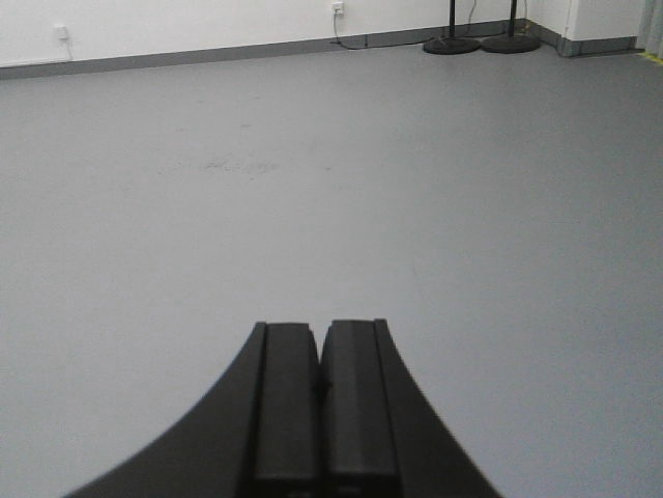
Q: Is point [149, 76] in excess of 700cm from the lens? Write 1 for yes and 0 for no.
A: 0
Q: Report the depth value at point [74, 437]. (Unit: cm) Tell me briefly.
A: About 115cm.
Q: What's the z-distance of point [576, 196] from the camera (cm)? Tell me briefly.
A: 181cm or so.
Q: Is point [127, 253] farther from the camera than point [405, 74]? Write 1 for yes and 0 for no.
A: 0
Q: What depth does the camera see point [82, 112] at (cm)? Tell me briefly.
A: 318cm, roughly.
